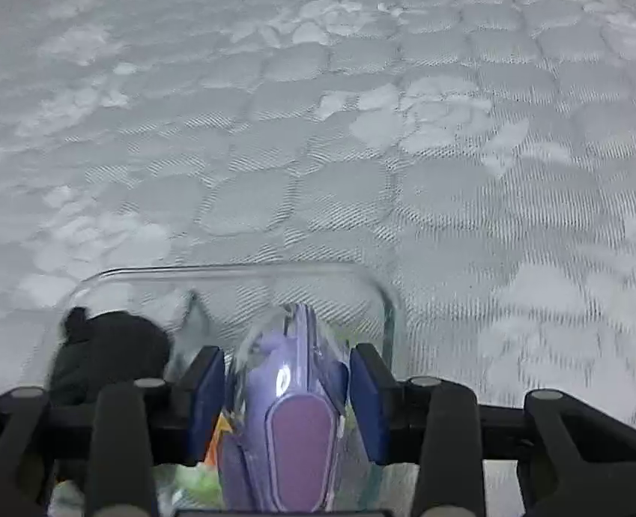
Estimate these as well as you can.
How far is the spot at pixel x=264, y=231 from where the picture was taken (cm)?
37.8
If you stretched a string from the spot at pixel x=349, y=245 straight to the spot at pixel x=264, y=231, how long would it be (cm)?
6.2
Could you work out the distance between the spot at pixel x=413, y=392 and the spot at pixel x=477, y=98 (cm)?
38.4
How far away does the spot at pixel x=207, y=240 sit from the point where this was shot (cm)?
38.3
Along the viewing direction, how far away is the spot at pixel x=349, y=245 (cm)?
35.4
